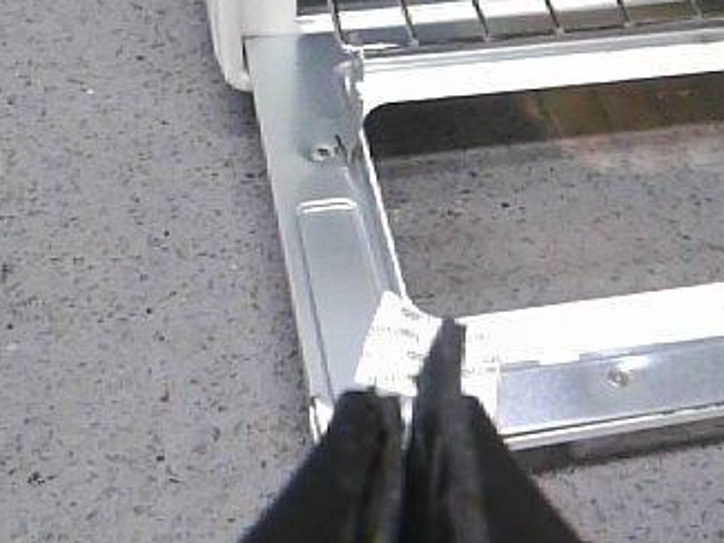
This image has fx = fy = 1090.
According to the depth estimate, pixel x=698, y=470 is 313 mm from the camera.
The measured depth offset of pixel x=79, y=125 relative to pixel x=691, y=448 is 77 mm.
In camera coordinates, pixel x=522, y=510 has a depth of 92 mm.
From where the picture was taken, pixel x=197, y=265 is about 356 mm away.
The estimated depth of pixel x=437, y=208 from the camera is 375 mm.
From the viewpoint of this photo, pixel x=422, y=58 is 365 mm away.
